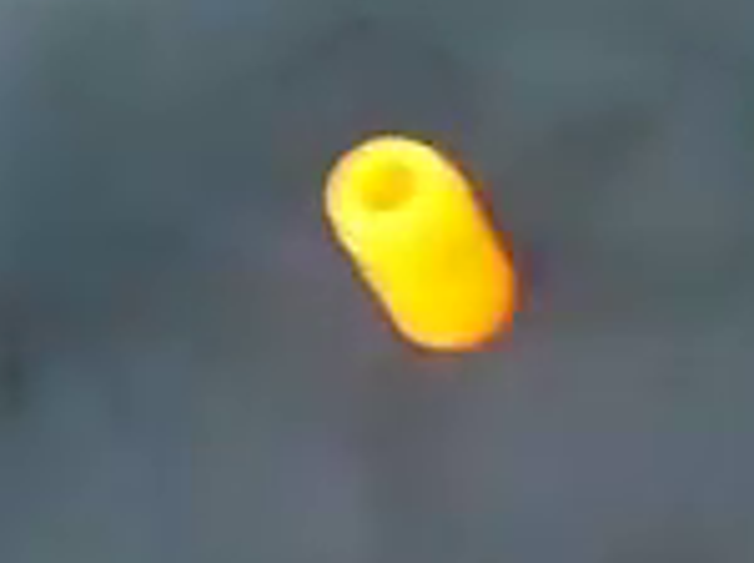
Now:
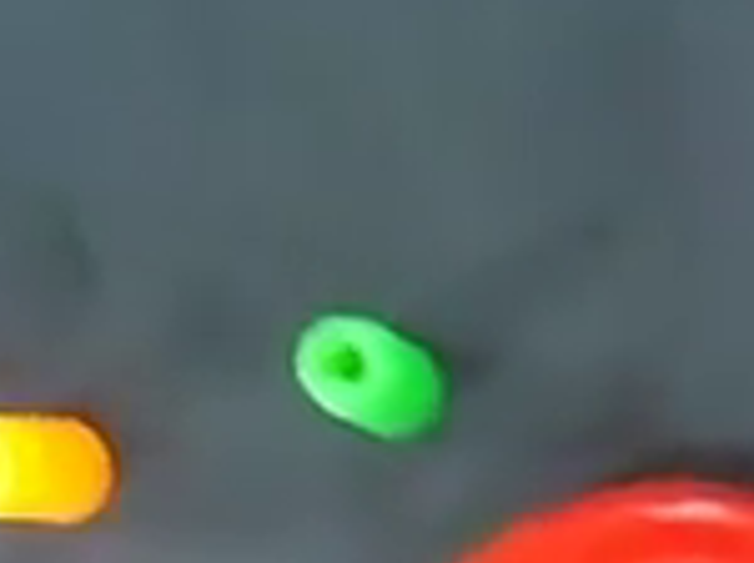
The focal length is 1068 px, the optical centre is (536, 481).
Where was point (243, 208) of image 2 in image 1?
[662, 19]
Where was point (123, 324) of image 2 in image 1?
[527, 130]
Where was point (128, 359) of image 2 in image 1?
[536, 162]
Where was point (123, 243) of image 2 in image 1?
[520, 58]
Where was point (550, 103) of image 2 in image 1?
out of view
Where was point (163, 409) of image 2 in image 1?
[586, 207]
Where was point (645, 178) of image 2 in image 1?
out of view
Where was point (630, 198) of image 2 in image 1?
out of view
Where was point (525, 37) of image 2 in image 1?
out of view
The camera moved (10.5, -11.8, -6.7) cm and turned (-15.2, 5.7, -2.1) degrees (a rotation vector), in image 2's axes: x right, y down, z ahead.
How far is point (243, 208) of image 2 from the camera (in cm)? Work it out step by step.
Same point in image 1: (662, 19)
Lens distortion: too large to triangulate
Estimated depth ~ 30.9 cm
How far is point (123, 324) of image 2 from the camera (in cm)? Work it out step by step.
Same point in image 1: (527, 130)
Lens distortion: too large to triangulate
Estimated depth ~ 31.3 cm
